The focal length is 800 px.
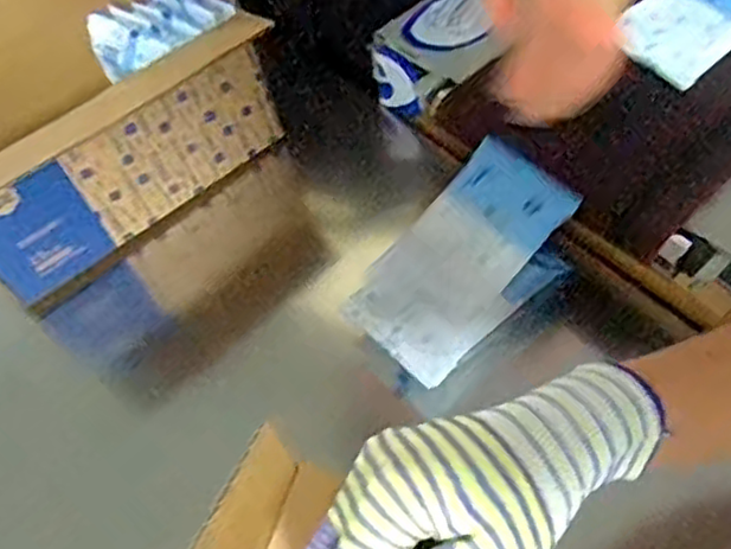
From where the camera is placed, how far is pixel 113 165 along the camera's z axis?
61.0 cm

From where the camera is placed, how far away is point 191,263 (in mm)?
739

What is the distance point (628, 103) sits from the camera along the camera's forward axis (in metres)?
0.544

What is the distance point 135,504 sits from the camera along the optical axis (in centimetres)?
111.4

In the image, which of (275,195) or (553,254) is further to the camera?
(275,195)

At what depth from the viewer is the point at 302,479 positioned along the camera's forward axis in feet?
3.180

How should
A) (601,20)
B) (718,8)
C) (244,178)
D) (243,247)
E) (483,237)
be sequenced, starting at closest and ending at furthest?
(601,20) → (483,237) → (718,8) → (244,178) → (243,247)

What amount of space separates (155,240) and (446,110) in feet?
0.857

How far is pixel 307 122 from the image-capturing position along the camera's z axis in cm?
80.6

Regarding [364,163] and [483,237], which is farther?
[364,163]

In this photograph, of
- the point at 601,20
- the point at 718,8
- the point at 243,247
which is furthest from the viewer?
the point at 243,247

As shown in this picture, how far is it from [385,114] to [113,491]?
26.81 inches

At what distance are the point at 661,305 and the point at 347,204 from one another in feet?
1.228

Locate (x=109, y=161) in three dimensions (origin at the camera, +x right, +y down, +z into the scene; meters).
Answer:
(-0.177, -0.078, 0.606)

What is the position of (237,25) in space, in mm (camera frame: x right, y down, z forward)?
(-88, -177, 603)

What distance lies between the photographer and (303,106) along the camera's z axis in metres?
0.798

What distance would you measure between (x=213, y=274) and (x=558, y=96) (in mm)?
386

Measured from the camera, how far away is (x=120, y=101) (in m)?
0.591

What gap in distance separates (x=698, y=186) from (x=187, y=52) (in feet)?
1.235

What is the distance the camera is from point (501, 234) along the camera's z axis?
0.542 meters

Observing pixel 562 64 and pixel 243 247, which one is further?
pixel 243 247

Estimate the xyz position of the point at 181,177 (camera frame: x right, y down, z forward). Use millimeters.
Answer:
(-139, -74, 655)

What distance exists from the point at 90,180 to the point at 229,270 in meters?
0.214
